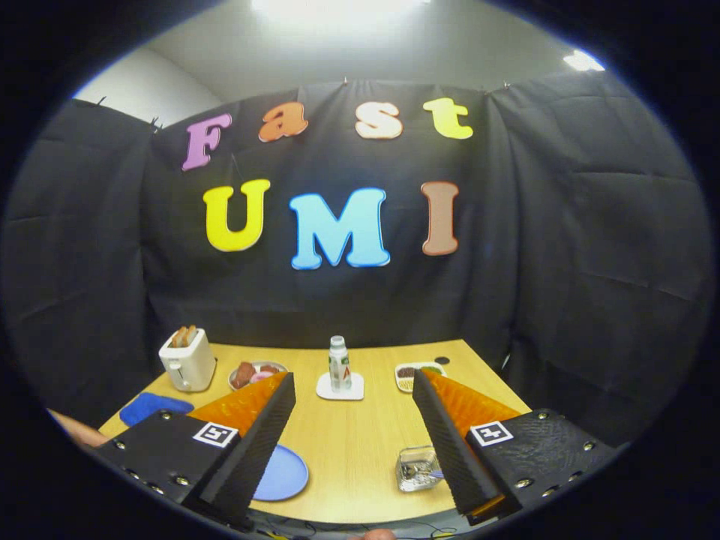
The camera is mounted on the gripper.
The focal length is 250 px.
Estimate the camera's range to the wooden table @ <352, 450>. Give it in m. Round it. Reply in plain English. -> The wooden table @ <352, 450> appears at a camera distance of 0.38 m.
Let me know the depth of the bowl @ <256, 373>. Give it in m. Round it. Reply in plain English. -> The camera is separated from the bowl @ <256, 373> by 0.67 m.
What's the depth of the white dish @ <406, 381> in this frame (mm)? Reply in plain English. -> The distance from the camera to the white dish @ <406, 381> is 631 mm.
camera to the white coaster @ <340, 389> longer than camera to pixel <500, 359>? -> No.
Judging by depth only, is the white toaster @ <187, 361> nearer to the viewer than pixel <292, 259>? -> Yes.
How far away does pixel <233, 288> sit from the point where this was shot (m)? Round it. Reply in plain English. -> Looking through the camera, pixel <233, 288> is about 0.88 m away.
